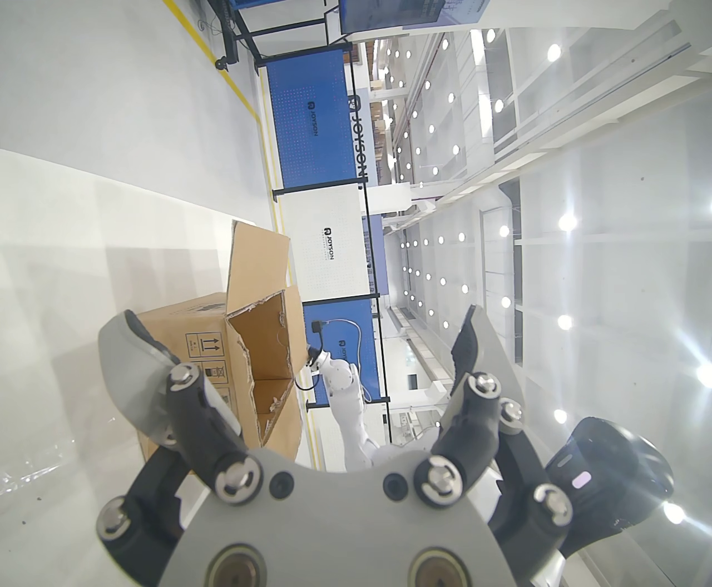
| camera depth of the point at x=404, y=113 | 6.4 m. |
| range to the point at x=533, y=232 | 3.9 m. |
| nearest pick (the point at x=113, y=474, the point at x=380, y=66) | The point at x=113, y=474. |
